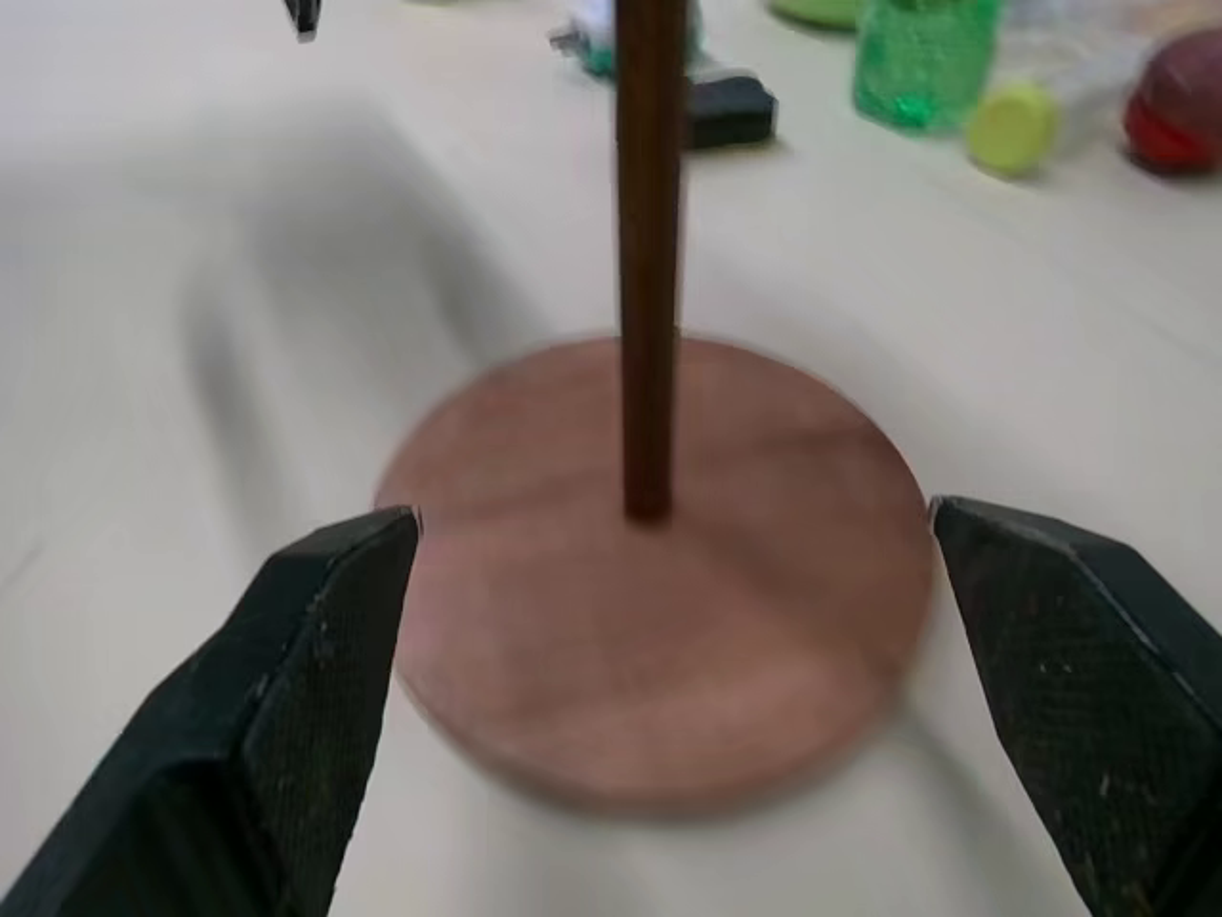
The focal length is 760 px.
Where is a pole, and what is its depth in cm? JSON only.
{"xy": [648, 249], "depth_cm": 13.4}
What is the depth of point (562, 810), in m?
0.152
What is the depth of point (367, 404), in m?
0.232
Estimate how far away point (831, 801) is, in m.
0.152
